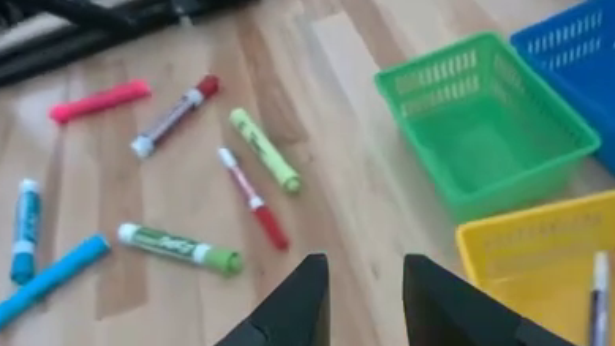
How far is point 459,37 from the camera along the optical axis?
1.745 feet

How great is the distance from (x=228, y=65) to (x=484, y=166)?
1.049ft

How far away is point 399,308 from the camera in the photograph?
36.1cm

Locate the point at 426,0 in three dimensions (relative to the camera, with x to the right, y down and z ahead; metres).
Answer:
(0.136, -0.196, 0.586)

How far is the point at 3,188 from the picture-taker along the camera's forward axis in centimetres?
55.5

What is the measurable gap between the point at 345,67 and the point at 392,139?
0.12m

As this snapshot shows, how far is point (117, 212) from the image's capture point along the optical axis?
1.609ft

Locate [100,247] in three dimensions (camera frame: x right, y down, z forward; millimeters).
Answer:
(-182, 66, 452)

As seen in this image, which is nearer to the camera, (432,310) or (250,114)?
(432,310)

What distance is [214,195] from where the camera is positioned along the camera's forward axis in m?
0.47

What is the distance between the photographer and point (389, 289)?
1.222ft

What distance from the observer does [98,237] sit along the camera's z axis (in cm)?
45.5

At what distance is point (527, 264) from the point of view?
35.1 centimetres

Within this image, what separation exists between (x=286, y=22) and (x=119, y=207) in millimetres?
297

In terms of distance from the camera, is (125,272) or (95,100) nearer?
(125,272)

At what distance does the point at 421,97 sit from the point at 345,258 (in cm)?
16.2

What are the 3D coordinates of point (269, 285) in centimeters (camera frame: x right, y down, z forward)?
(-2.9, 8.8, 39.9)

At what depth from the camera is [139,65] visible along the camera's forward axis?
645mm

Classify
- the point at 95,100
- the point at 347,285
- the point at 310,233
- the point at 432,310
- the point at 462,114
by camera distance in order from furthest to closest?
1. the point at 95,100
2. the point at 462,114
3. the point at 310,233
4. the point at 347,285
5. the point at 432,310

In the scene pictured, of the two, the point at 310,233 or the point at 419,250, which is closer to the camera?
the point at 419,250

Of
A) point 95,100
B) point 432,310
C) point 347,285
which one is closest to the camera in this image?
point 432,310

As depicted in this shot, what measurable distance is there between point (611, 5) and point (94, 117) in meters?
0.54

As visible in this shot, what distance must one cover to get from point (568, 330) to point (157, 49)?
0.55 m
